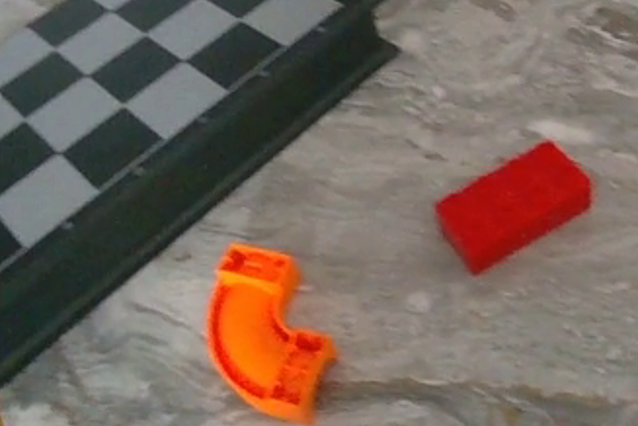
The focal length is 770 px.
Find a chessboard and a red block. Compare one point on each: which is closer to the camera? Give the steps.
Chessboard: at (32, 139), depth ≈ 39.1 cm
Red block: at (516, 204), depth ≈ 33.0 cm
Comparison: 33.0 < 39.1
Answer: red block
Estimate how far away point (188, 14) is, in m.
0.437
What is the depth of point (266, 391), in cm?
30.4
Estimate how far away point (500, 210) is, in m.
0.329
